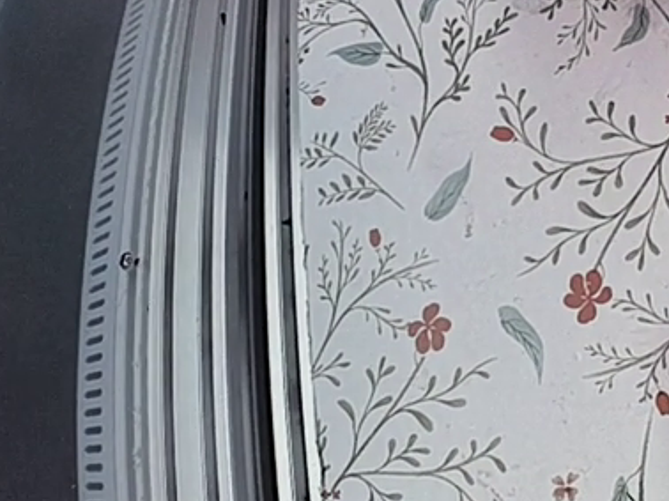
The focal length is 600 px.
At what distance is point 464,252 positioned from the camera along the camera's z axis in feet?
0.771

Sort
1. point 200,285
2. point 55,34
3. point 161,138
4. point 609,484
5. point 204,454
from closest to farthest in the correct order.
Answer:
point 609,484 < point 204,454 < point 200,285 < point 161,138 < point 55,34

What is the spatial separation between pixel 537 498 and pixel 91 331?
275mm

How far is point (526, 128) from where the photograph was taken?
23.6cm

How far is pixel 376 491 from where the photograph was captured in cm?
22.5

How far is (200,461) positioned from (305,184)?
0.471ft

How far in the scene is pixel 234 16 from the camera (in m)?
0.371

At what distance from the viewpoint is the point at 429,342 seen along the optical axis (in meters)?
0.232

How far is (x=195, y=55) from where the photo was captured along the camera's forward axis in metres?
0.380

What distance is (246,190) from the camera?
0.327 meters

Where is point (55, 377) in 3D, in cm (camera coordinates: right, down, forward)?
(-18.3, 8.2, 36.1)

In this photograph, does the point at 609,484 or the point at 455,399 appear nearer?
the point at 609,484

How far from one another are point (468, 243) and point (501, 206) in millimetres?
20

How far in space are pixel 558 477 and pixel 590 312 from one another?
0.060 metres

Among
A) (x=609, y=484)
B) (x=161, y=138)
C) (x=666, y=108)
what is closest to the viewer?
(x=609, y=484)

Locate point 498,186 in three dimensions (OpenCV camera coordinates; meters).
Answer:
(0.065, -0.026, 0.235)

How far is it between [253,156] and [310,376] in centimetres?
13.4

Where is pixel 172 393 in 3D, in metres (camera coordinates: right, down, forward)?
(-0.085, 0.073, 0.300)

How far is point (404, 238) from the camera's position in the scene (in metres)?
0.252

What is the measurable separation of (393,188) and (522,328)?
3.39 inches

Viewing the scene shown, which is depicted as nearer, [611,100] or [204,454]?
[611,100]

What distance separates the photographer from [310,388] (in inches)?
10.15

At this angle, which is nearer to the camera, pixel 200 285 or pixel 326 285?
pixel 326 285
